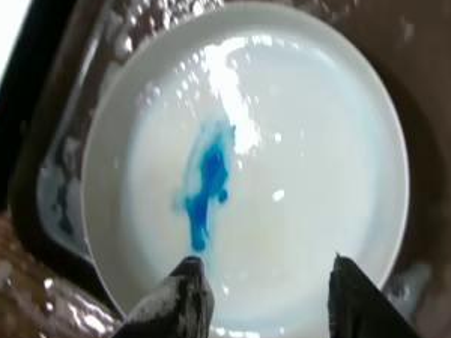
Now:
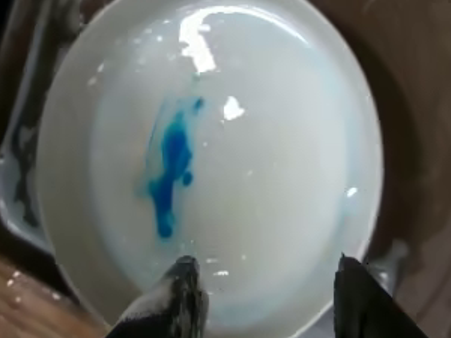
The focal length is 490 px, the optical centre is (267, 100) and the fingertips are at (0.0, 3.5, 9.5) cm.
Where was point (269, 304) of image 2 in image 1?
[294, 319]
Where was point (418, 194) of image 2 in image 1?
[442, 220]
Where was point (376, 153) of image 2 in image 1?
[403, 180]
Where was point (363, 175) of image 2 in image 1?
[390, 200]
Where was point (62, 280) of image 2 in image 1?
[95, 287]
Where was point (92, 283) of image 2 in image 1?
[126, 290]
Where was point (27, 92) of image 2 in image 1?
[74, 109]
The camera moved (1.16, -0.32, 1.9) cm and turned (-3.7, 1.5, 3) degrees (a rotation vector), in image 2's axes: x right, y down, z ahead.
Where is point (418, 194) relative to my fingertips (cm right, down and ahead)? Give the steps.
Match in image 1: (442, 220)
Lens distortion: small, but the shift is too small to rely on once the turn is undone
Estimated depth ≈ 20.9 cm
Right of the camera = (x - centre x) × depth / focal length = (418 - 267) × 20.9 / 490 = 6.4 cm
Down from the camera = (y - centre y) × depth / focal length = (194 - 100) × 20.9 / 490 = 4.0 cm
Offset = (right, down, depth) - fingertips = (6.4, 4.0, 20.9) - (0.0, 3.5, 9.5) = (6.4, 0.5, 11.4) cm
Between the fingers? no
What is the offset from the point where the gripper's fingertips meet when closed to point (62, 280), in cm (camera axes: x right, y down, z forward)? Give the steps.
Match in image 1: (95, 287)
Lens distortion: small
Without the rotation = (95, 287) rotated by (3.7, -1.5, -3) degrees = (94, 262)
Disparity in x = 94 - 62 = 32 px
Pixels from centre = 94 - 267 = -173 px
Depth = (focal length × move right - pixels from centre × move ahead) / disparity = (490 × 1.16 - (-173) × 1.9) / 32 = (568.4 - (-328.7)) / 32 = 897.1 / 32 = 28.0 cm
Right of the camera = (x - centre x) × depth / focal length = (62 - 267) × 28.0 / 490 = -11.7 cm
Down from the camera = (y - centre y) × depth / focal length = (280 - 100) × 28.0 / 490 = 10.3 cm
Offset = (right, down, depth) - fingertips = (-11.7, 10.3, 28.0) - (0.0, 3.5, 9.5) = (-11.7, 6.8, 18.5) cm
Between the fingers? no
